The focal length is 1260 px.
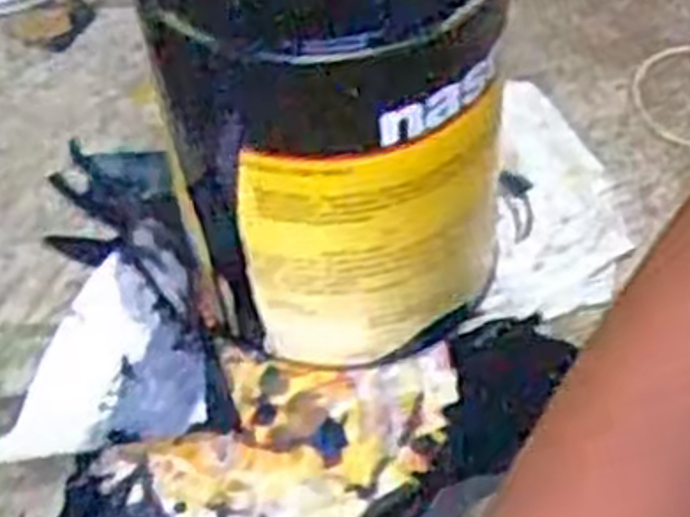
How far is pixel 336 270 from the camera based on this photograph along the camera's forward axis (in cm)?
58.5

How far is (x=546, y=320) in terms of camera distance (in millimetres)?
671

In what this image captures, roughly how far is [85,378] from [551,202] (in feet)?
0.93

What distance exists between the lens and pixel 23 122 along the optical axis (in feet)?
2.52

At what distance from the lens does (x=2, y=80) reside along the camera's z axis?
2.588 feet

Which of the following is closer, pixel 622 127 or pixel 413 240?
pixel 413 240

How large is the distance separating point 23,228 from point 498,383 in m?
0.28

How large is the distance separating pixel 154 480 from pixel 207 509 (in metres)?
0.03

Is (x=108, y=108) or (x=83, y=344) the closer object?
(x=83, y=344)

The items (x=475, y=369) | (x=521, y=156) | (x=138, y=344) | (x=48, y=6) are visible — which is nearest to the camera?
(x=138, y=344)

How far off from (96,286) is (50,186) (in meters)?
0.17

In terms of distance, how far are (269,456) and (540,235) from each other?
0.658 ft

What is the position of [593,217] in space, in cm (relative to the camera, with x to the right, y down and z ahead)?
(14.0, -2.3, 70.4)

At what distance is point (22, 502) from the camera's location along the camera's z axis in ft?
2.01

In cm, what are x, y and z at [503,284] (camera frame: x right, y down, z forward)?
(8.5, 1.4, 67.4)

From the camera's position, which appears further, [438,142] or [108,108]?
[108,108]

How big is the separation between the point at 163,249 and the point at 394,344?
0.405 ft

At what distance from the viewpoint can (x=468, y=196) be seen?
581mm

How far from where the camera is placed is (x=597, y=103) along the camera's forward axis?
78.3 cm

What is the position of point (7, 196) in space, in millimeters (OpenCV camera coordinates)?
(-191, -35, 725)

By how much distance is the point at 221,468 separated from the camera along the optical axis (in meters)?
0.61

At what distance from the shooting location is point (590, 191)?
72.2 cm

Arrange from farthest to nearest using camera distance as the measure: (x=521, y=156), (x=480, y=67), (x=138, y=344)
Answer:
(x=521, y=156) → (x=138, y=344) → (x=480, y=67)
